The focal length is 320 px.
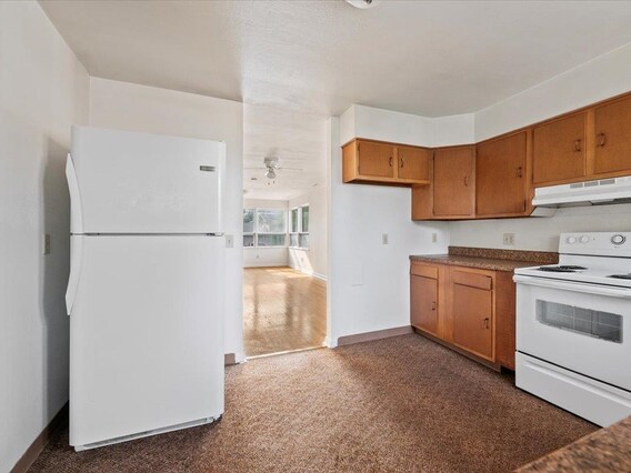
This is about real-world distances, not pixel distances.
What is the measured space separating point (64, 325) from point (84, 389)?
0.53 m

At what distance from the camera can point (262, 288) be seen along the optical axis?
6.46 m

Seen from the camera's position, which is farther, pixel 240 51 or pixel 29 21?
pixel 240 51

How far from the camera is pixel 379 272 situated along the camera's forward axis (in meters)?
3.44

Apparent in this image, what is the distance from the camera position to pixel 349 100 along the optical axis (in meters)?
2.96

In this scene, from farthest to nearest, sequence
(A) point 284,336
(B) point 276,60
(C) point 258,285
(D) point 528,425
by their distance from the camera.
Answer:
1. (C) point 258,285
2. (A) point 284,336
3. (B) point 276,60
4. (D) point 528,425

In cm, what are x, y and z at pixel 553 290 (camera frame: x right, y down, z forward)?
(161, 36, 207)

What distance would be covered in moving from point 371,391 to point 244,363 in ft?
3.90

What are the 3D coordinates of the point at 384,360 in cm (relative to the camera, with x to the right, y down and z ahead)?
(64, 113, 284)

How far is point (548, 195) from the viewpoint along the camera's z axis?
240 cm

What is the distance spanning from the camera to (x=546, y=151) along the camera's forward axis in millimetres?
2494

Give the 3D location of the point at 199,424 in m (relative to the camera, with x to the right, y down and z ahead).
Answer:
(-0.70, 1.15, 1.94)

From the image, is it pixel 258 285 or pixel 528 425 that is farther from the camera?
pixel 258 285

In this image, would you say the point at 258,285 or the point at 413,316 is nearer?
the point at 413,316

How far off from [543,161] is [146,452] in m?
3.38

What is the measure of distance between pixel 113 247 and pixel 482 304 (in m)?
2.74

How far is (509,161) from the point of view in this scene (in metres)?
2.82

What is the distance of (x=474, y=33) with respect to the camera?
1.93 metres

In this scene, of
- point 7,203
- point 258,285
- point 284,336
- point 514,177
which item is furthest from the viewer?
point 258,285

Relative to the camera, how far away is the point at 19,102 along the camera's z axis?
160 cm

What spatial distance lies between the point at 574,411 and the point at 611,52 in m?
2.39

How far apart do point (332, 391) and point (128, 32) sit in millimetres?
2759

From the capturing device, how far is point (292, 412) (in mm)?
2070
